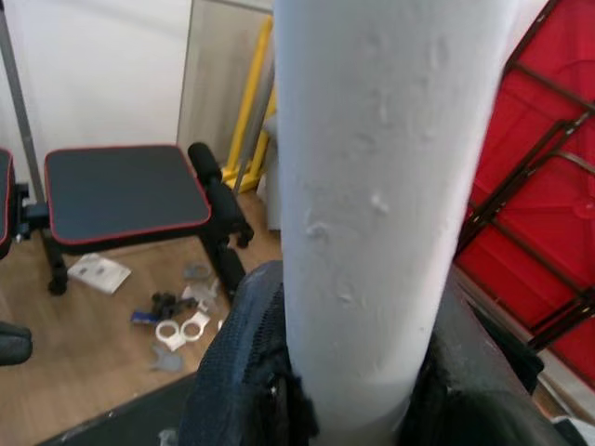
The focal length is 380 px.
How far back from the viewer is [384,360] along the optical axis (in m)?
0.06

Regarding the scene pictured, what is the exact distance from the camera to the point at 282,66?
53 millimetres

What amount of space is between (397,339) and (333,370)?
11 millimetres

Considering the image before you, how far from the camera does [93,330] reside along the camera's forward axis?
0.97 meters

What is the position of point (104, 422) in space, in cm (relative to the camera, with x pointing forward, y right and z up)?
(84.3, -43.3, -45.6)

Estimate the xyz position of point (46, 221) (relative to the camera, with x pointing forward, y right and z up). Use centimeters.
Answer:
(71.9, -47.9, -0.6)

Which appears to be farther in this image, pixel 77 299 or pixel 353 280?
pixel 77 299

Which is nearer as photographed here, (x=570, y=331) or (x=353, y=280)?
(x=353, y=280)

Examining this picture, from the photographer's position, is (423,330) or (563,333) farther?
(563,333)

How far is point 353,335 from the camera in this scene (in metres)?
0.06

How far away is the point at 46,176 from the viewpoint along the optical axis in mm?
746

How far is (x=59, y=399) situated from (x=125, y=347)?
16.8 cm

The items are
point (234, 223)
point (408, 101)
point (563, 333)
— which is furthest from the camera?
point (563, 333)

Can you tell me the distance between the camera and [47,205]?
706mm

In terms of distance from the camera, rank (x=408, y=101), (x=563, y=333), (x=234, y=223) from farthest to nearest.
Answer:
(x=563, y=333) > (x=234, y=223) > (x=408, y=101)

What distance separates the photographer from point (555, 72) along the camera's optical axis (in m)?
0.95

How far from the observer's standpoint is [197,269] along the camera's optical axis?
1.18 metres

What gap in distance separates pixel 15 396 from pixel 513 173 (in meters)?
1.36

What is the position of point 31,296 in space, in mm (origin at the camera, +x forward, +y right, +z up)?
(974, -690, -203)

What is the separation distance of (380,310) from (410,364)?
0.01 m

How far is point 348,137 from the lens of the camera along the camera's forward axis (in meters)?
0.05

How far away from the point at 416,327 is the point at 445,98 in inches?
1.43

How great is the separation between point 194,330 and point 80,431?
1.087ft
